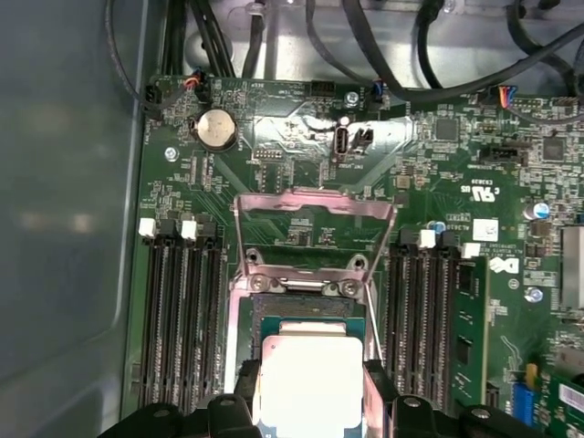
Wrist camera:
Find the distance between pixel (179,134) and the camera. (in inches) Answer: 7.6 in.
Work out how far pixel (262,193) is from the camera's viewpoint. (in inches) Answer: 7.5 in.
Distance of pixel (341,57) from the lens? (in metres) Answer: 0.210 m.
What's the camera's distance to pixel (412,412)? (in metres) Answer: 0.102 m.
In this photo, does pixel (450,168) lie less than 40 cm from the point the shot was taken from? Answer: Yes.
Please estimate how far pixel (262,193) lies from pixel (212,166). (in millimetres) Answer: 31 mm.
